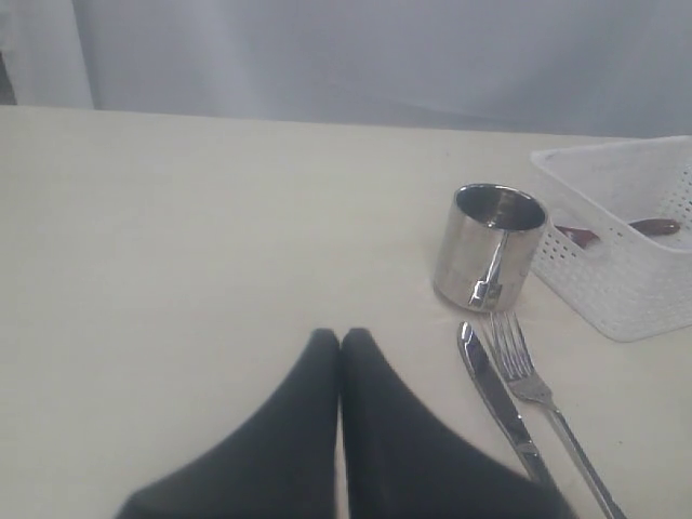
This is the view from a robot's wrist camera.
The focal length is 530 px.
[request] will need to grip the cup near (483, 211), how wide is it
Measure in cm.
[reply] 6.3 centimeters
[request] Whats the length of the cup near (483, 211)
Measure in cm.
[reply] 9.9 centimeters
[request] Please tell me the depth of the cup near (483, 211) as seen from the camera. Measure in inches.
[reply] 16.6 inches
